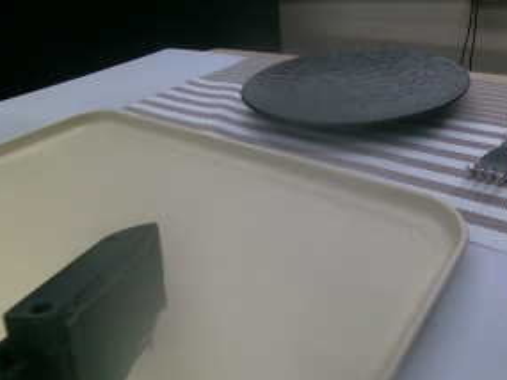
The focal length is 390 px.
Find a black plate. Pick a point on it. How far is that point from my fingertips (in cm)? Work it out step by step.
Where the fingertips would meet: pixel (335, 235), depth ≈ 11.2 cm
Black plate: pixel (356, 86), depth ≈ 38.7 cm
Forward = object depth − fingertip depth = 38.7 − 11.2 = 27.5 cm
Right of the fingertips ≈ 4.3 cm
Down from the fingertips ≈ -13.3 cm
Straight-line distance = √(forward² + right² + down²) = √(27.5² + 4.3² + (-13.3)²) = 30.8 cm
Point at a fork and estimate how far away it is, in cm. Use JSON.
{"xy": [495, 166], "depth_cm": 25.3}
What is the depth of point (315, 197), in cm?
23.8
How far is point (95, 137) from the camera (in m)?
0.352
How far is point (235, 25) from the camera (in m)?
1.187
